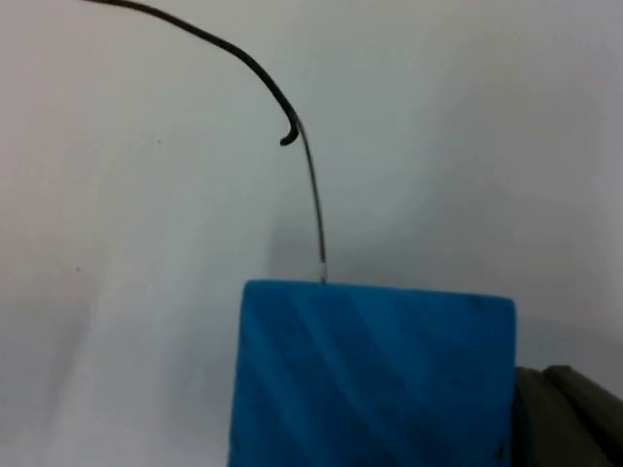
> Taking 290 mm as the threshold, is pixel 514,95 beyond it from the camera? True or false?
false
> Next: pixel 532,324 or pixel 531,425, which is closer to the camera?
pixel 531,425
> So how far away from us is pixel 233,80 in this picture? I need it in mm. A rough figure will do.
171
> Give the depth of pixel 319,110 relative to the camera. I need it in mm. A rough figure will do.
169
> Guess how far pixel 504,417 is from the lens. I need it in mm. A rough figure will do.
97
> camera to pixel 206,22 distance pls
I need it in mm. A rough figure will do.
174
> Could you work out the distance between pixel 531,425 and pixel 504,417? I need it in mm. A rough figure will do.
4
